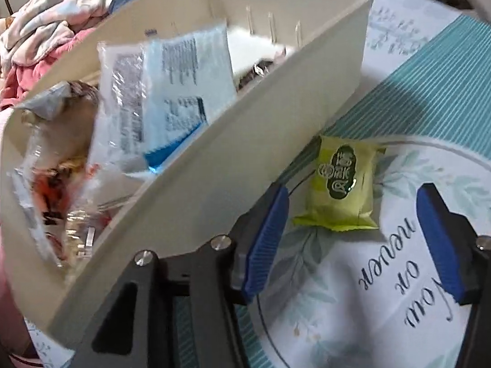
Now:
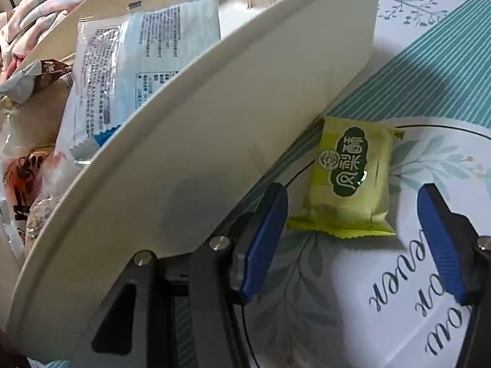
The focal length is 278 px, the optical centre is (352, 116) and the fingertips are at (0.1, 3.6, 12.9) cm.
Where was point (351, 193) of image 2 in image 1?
[343, 196]
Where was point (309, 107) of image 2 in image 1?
[309, 129]
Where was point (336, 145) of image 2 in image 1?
[331, 159]
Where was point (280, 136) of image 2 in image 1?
[286, 154]
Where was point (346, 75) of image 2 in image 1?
[339, 101]
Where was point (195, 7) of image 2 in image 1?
[208, 38]
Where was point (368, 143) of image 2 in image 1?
[356, 157]
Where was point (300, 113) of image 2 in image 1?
[301, 135]
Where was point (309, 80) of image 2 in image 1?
[310, 109]
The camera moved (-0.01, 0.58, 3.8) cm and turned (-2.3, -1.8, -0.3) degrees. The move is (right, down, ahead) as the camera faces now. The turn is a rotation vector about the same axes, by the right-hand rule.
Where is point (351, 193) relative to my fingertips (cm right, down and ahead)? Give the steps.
Match in image 1: (343, 196)
Lens distortion: small
With the camera's turn undone = (343, 196) rotated by (2.3, 1.8, 0.3) degrees = (351, 184)
Parallax in y = 184 - 193 = -9 px, too small to triangulate
Estimated depth ≈ 12.6 cm
Right of the camera = (x - centre x) · depth / focal length = (351 - 352) · 12.6 / 278 = 0.0 cm
Down from the camera = (y - centre y) · depth / focal length = (193 - 116) · 12.6 / 278 = 3.5 cm
From the fingertips = (right, down, depth) - fingertips = (0.0, 3.5, 12.6) - (0.1, 3.6, 12.9) = (-0.1, -0.1, -0.3) cm
Would closing now pinch that exact spot? yes
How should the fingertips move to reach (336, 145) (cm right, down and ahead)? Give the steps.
Match in image 1: (331, 159)
Lens distortion: small
With the camera's turn undone = (331, 159) rotated by (2.3, 1.8, 0.3) degrees = (340, 147)
Parallax in x = 340 - 336 = 4 px, too small to triangulate
Estimated depth ≈ 14.2 cm
Right of the camera = (x - centre x) · depth / focal length = (336 - 352) · 14.2 / 278 = -0.8 cm
Down from the camera = (y - centre y) · depth / focal length = (145 - 116) · 14.2 / 278 = 1.5 cm
From the fingertips = (right, down, depth) - fingertips = (-0.8, 1.5, 14.2) - (0.1, 3.6, 12.9) = (-0.9, -2.1, 1.3) cm
Would closing now pinch that exact spot? no
